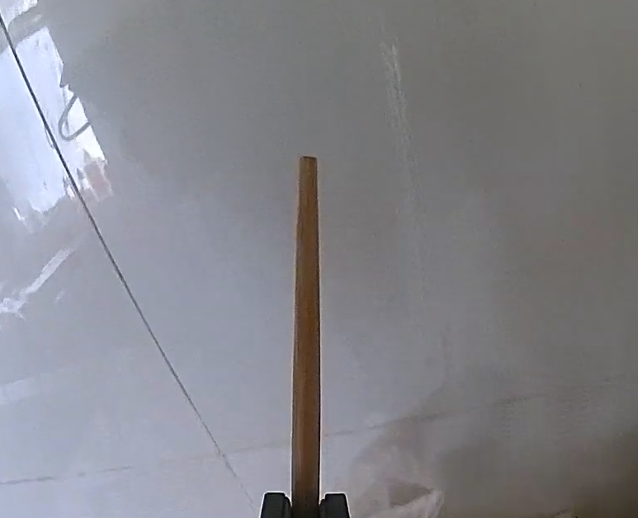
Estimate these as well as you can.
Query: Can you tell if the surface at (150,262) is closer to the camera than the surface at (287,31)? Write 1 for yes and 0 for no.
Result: 0
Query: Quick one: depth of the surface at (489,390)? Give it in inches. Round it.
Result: 8
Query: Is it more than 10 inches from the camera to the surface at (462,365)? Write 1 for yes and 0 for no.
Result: 0
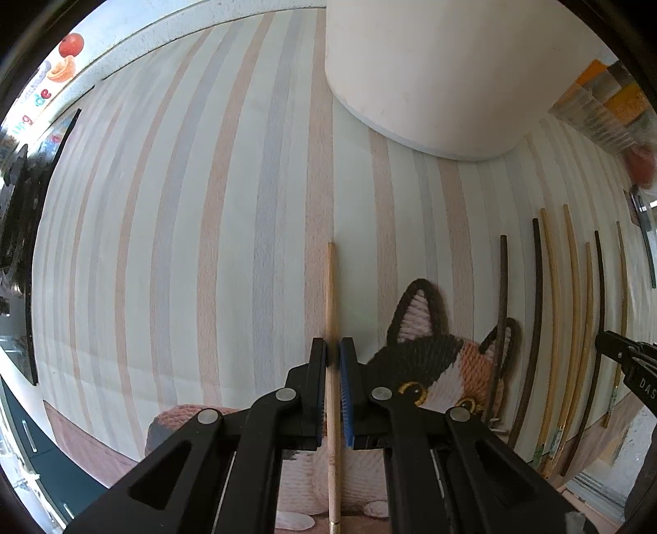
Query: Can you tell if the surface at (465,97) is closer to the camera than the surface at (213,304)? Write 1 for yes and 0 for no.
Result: 1
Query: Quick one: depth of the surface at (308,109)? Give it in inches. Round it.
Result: 6
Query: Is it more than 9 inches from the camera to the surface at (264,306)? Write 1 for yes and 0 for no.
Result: 0
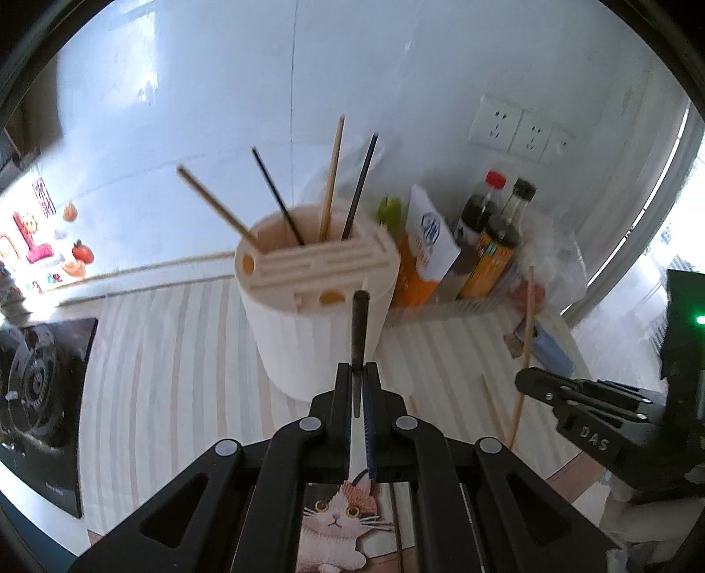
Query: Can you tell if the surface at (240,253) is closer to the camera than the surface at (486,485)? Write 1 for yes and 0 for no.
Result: 0
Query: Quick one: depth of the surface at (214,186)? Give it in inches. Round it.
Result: 13
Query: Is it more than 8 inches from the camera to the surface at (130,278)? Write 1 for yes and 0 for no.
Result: 1
